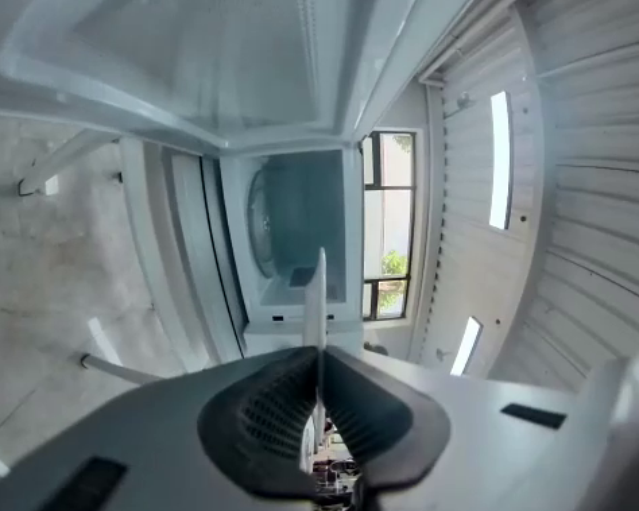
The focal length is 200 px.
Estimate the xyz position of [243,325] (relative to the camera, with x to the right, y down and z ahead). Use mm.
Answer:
(-161, 150, 408)

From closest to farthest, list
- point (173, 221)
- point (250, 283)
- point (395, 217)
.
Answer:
point (173, 221), point (250, 283), point (395, 217)

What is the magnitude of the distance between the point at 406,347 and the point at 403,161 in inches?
136.30

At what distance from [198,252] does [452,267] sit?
10.550ft

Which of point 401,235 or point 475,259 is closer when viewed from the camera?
point 475,259

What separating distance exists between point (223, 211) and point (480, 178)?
272.1cm

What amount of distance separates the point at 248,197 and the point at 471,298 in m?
2.907

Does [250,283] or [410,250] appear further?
[410,250]

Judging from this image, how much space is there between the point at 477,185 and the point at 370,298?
2486 mm

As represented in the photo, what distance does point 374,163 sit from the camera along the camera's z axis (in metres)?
2.929

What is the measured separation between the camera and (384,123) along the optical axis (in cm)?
256.8

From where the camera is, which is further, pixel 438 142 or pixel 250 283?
pixel 438 142

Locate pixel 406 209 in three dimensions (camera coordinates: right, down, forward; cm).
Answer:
(142.4, -74.4, 313.3)

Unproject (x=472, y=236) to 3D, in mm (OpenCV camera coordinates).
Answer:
(1929, -223, 2212)

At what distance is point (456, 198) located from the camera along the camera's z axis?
2457mm

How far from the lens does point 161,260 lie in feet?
1.321

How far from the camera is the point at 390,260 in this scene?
3.410m

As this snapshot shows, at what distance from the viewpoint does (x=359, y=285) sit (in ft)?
1.131

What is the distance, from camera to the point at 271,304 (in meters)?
0.378

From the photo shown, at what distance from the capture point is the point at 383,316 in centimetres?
371.8

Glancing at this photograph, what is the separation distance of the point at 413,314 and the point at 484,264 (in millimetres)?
1823

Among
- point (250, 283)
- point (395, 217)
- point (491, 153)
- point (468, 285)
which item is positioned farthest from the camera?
point (395, 217)

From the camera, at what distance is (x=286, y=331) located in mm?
364
